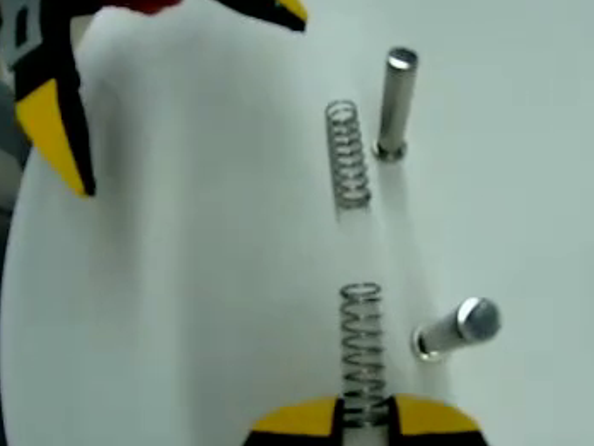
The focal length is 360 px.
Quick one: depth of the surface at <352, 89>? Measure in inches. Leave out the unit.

7.2

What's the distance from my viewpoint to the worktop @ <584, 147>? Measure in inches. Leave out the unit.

5.9

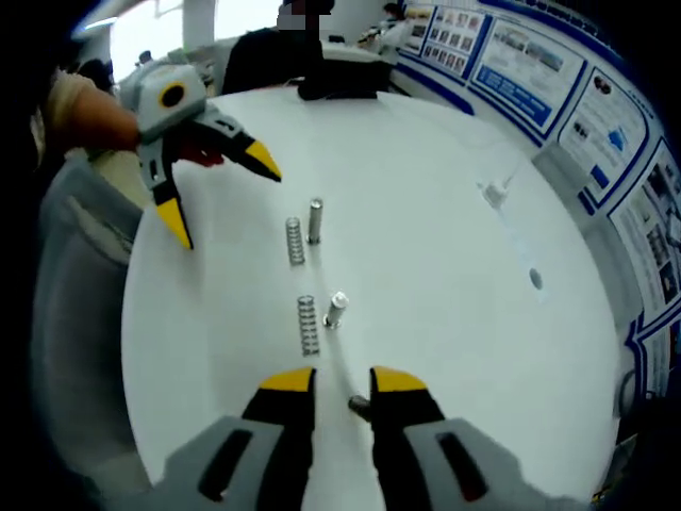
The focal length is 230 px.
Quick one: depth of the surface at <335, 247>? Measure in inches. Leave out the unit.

9.5

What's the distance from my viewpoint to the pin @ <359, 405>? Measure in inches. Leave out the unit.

5.7

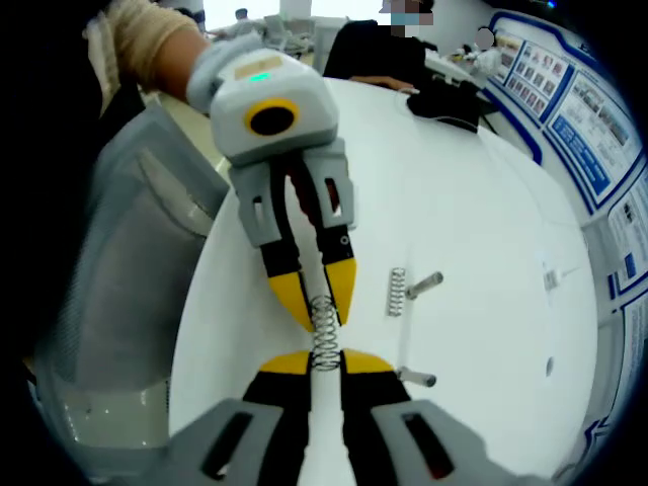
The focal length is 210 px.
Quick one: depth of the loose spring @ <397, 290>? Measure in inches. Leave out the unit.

8.7

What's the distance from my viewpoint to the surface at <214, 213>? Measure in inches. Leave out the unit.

10.3

